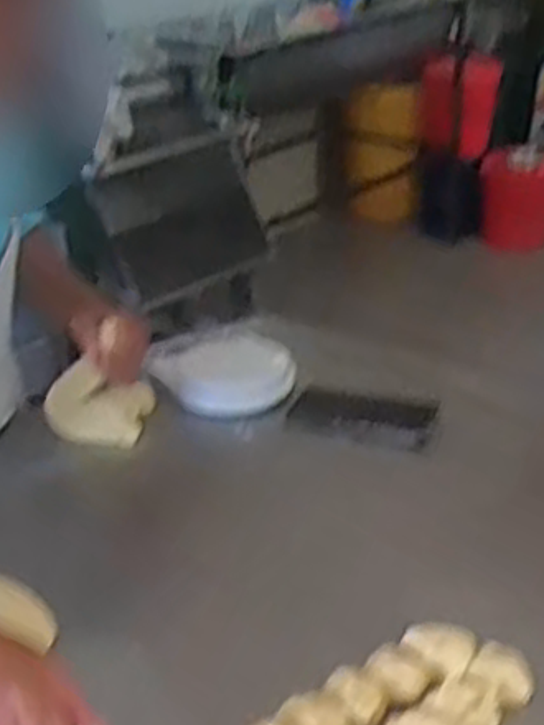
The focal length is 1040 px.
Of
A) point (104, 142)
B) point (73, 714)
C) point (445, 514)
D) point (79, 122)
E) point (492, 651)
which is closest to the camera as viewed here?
point (73, 714)

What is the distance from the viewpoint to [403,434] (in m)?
1.170

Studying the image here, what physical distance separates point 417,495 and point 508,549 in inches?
4.05

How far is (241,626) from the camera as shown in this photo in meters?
0.832

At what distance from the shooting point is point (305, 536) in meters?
0.954

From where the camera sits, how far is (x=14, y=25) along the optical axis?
3.321ft

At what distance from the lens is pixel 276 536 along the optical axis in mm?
943

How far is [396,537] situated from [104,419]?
39.7 centimetres

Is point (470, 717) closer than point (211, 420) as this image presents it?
Yes

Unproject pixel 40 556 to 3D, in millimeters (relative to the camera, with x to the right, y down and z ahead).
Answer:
(-269, 224, 1177)

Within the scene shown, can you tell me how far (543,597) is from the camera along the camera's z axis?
975mm

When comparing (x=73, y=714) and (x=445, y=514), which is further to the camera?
(x=445, y=514)

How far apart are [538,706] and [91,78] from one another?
0.790 meters

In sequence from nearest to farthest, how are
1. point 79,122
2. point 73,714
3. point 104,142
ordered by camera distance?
1. point 73,714
2. point 79,122
3. point 104,142

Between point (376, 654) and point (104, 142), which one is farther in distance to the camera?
point (104, 142)

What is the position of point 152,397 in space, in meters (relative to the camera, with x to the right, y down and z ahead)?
(-0.143, 0.043, 1.245)

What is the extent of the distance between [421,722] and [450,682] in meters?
0.059

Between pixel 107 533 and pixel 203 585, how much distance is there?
379 mm

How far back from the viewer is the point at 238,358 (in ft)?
4.232

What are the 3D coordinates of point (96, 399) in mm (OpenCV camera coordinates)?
(-205, 43, 1207)

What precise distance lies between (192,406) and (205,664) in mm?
473

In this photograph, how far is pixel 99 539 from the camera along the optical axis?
120.0 cm

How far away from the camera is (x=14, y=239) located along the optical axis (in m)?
1.126
